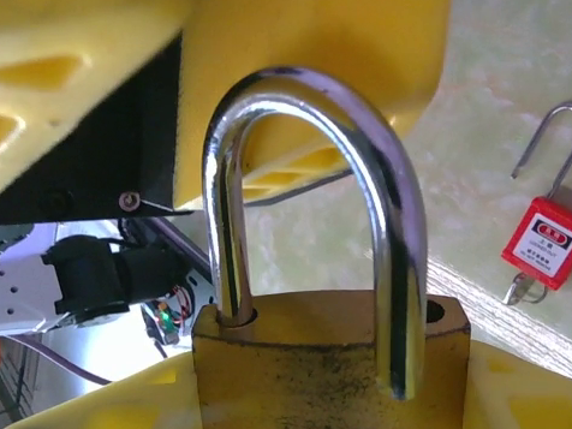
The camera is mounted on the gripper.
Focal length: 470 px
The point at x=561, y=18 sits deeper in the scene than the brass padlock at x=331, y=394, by 19.4 cm.
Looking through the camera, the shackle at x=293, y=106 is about 5.9 cm away.
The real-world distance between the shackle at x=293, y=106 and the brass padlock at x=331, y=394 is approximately 4.7 cm.
